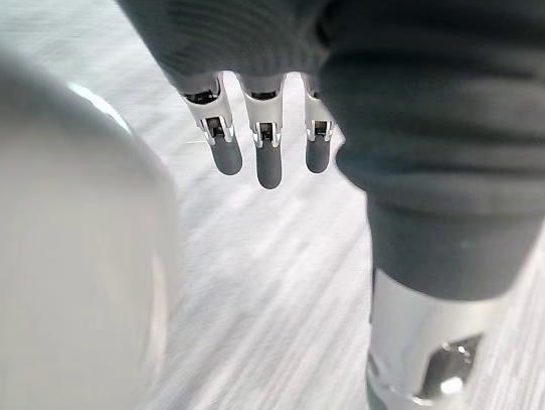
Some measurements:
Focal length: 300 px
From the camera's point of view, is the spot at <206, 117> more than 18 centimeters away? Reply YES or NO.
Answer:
NO
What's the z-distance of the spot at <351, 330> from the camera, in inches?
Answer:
30.8 inches or so.
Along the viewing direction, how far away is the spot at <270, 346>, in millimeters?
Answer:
655 millimeters.
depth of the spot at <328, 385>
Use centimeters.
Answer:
Maybe 72.0 centimeters.
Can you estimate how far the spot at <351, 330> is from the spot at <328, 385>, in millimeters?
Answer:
I'd say 146 millimeters.
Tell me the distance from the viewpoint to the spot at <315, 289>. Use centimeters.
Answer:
Estimated at 74.2 centimeters.
